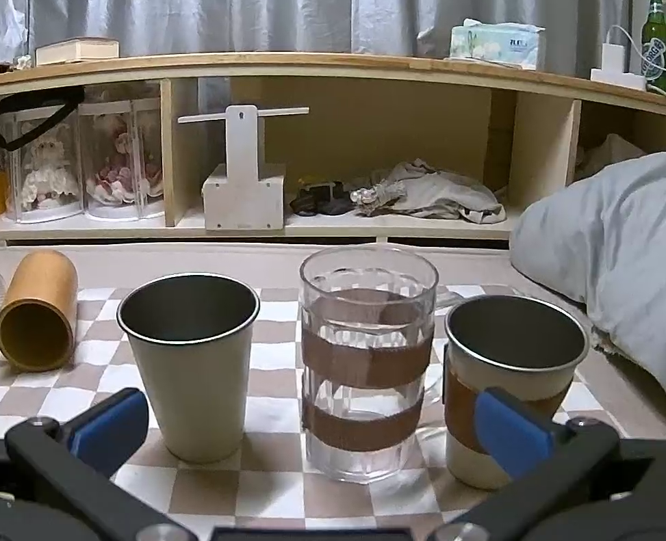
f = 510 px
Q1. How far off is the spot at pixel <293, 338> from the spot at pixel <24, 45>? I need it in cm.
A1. 106.4

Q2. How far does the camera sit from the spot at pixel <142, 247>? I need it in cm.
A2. 77.6

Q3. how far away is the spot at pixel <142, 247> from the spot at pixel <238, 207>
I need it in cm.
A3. 16.8

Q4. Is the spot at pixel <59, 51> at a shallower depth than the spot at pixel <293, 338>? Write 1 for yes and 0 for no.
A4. 0

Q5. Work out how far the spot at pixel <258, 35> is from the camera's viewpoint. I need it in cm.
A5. 100.7

